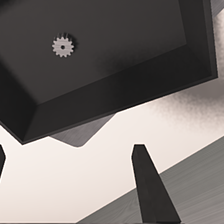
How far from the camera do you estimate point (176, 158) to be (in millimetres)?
478

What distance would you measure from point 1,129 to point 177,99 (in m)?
0.321

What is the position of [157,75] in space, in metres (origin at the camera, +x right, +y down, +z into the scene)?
(0.055, -0.046, 0.275)

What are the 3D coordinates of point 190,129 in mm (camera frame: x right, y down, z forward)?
(144, 32, 417)

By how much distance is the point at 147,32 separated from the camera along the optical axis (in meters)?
0.279

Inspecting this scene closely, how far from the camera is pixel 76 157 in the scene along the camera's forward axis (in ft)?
1.487

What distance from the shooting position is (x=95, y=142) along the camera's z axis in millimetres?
423

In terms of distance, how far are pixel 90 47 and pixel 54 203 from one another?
485 millimetres

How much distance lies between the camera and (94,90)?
0.305 m

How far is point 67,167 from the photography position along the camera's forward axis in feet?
1.557

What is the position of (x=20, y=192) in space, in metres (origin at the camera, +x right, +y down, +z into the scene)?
(-0.244, 0.217, 0.541)

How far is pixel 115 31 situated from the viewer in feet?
0.898

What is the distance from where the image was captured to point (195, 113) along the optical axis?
0.390m

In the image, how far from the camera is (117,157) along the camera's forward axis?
0.463 m

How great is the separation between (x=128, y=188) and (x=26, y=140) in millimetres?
352
